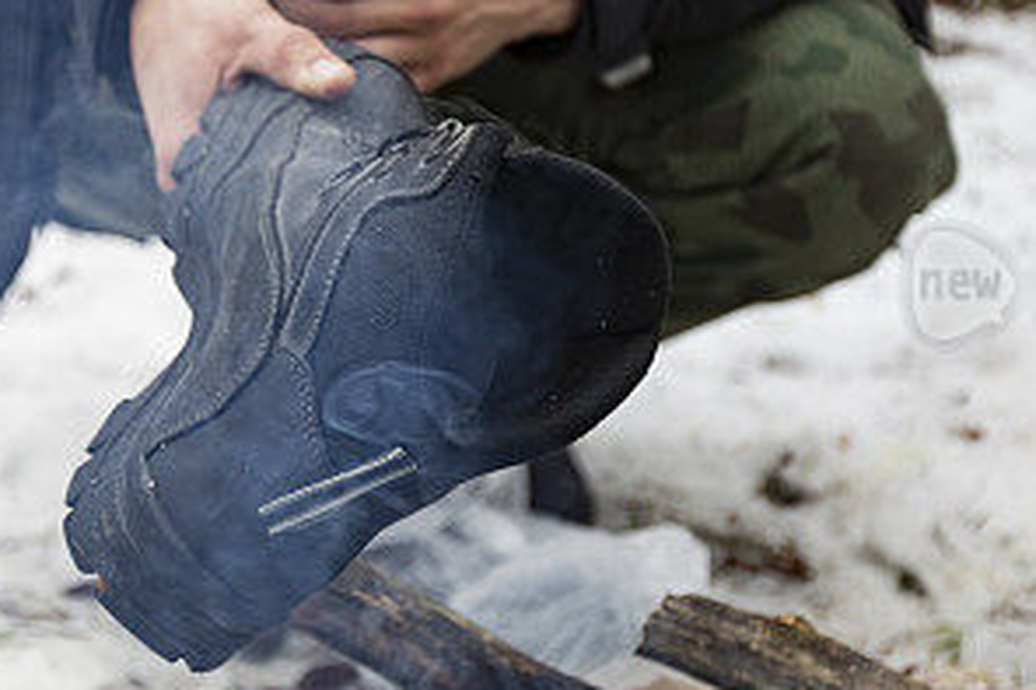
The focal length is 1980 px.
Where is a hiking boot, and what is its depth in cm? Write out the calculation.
Location: (351, 352)
Edge pixels: (106, 583), (554, 155)
Size in the image = √((554 - 106)² + (583 - 155)²) = 620 px
Actual size ≈ 18.3 cm
Depth = focal length · actual size / size in the image = 1980 · 18.3 / 620 = 58.4 cm
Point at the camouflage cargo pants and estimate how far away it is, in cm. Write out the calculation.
Location: (680, 134)
Edge pixels: (78, 106), (939, 190)
Size in the image = √((939 - 78)² + (190 - 106)²) = 865 px
Actual size ≈ 45.0 cm
Depth = focal length · actual size / size in the image = 1980 · 45.0 / 865 = 103.0 cm
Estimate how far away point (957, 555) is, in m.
1.087
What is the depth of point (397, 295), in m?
0.578
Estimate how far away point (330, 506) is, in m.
0.580
